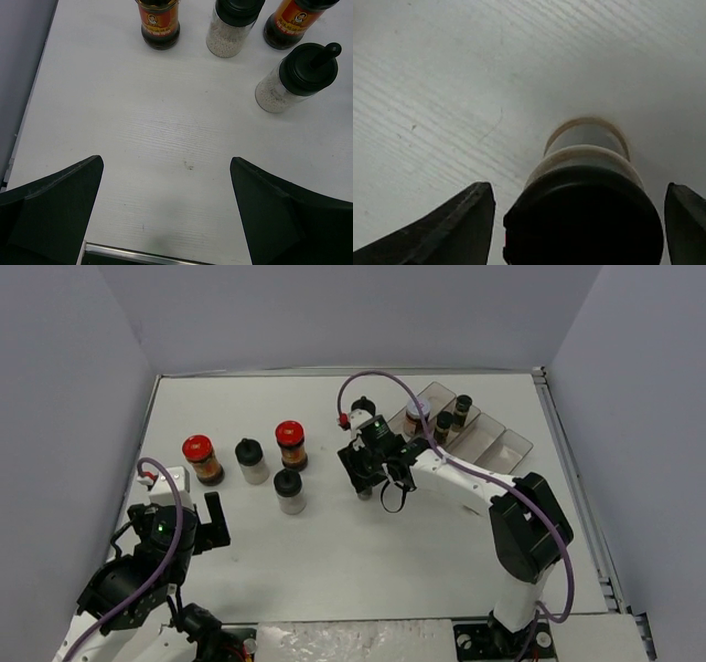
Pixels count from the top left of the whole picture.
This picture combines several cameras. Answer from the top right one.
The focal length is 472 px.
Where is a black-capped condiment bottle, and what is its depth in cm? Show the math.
Pixel: (582, 246)
Edge pixels: (525, 184), (660, 260)
Size in pixels = √((660 - 525)² + (260 - 184)²) = 155 px
Real size ≈ 3.9 cm
Distance from the camera = focal length × real size / size in pixels = 472 × 3.9 / 155 = 11.9 cm
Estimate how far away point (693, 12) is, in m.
0.210
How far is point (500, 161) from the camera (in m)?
0.222
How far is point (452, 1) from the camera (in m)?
0.210
